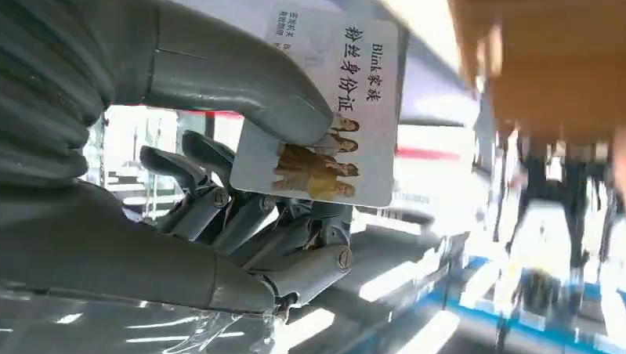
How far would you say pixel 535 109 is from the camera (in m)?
0.198

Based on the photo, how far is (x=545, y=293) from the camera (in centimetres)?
199.7

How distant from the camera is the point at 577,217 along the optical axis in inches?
70.06

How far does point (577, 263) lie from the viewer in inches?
70.17

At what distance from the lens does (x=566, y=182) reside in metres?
1.797

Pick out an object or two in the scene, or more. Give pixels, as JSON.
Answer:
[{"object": "white printed card", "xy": [374, 134]}]

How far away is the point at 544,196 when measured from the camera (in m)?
1.858

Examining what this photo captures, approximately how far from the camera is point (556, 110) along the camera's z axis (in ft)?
0.630
